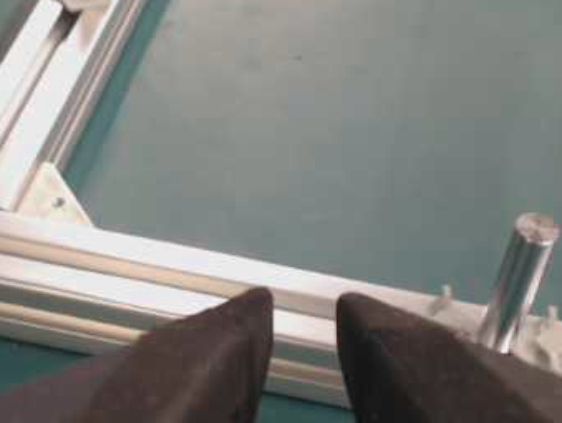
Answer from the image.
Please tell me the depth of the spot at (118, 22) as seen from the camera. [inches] 17.7 inches
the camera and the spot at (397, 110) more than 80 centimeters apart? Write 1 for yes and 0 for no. 0
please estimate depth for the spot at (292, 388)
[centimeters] 33.7 centimeters
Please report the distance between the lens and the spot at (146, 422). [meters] 0.087 meters
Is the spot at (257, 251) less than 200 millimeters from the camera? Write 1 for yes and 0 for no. 0
